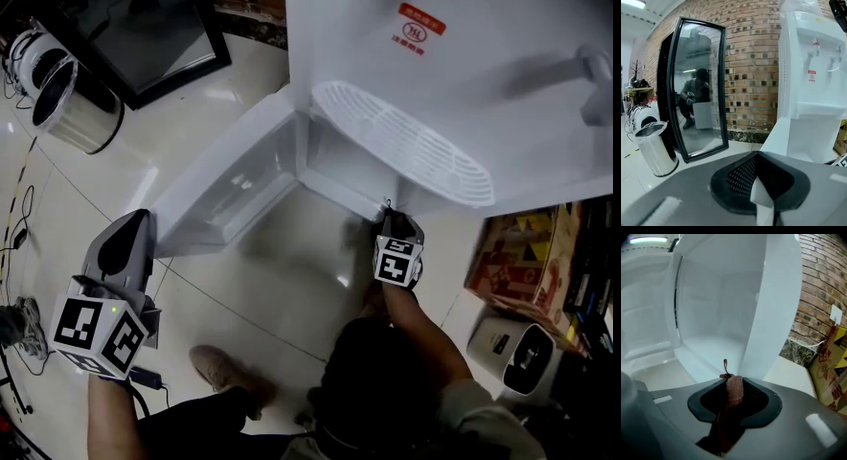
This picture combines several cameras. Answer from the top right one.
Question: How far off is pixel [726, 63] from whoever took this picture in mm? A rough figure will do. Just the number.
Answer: 720

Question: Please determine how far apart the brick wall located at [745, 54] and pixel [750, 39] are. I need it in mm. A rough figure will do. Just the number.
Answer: 150

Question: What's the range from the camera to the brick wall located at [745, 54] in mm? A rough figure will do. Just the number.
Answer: 630

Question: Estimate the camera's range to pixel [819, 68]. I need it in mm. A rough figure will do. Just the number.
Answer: 180

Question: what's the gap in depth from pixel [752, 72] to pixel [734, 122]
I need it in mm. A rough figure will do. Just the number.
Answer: 182

